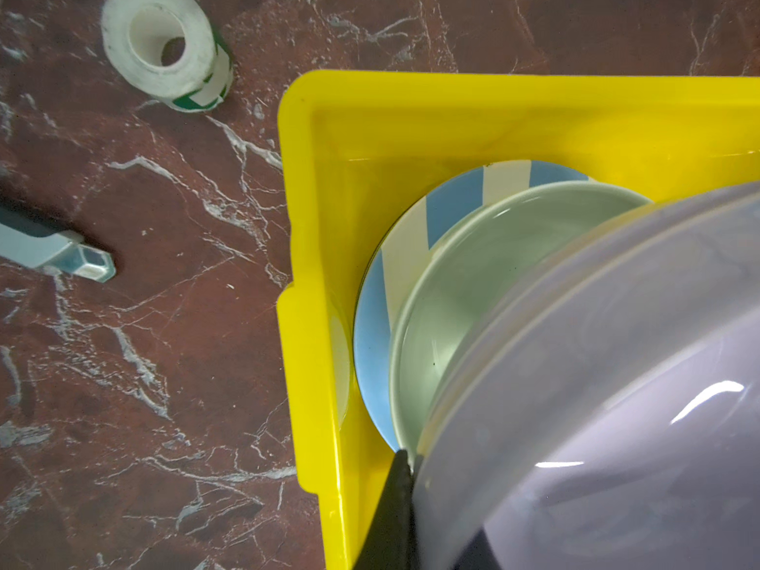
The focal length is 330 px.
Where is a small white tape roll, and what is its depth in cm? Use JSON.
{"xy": [150, 13], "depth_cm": 17.6}
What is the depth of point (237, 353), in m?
0.231
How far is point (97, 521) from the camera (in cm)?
23.2
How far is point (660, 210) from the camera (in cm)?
7.3
